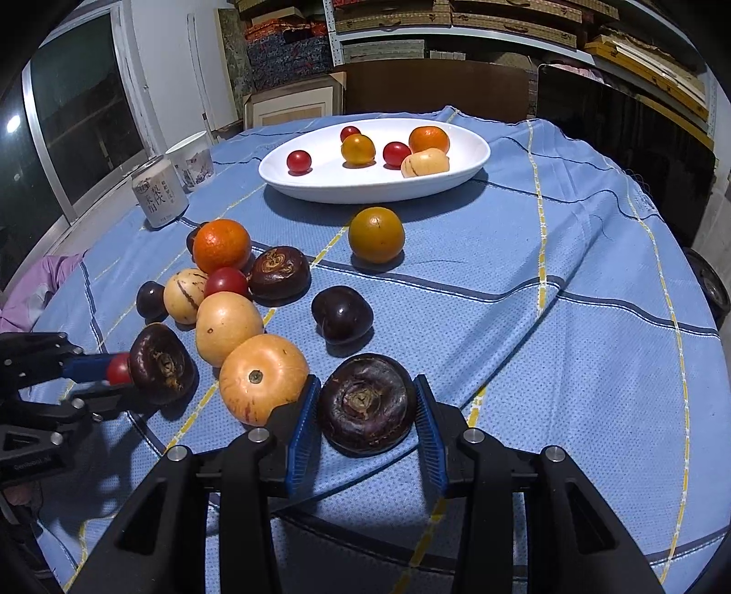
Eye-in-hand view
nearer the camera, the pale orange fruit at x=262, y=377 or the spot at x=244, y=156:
the pale orange fruit at x=262, y=377
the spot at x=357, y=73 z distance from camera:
37.7 inches
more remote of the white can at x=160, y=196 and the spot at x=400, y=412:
the white can at x=160, y=196
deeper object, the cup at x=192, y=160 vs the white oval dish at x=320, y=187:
the cup
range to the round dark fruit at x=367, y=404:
4.1 inches
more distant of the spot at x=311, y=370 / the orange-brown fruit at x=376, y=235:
the orange-brown fruit at x=376, y=235
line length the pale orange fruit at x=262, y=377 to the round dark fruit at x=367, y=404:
1.8 inches
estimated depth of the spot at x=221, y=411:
5.2 inches
